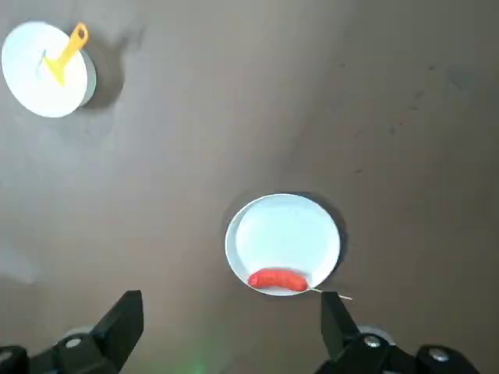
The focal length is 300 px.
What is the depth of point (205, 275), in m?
0.533
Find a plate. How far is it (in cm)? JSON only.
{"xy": [284, 233], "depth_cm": 49.6}
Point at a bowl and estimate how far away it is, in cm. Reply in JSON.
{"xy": [39, 79], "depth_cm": 44.2}
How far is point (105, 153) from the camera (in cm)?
48.3
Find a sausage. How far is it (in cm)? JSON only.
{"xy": [277, 280], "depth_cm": 49.5}
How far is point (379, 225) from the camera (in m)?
0.483
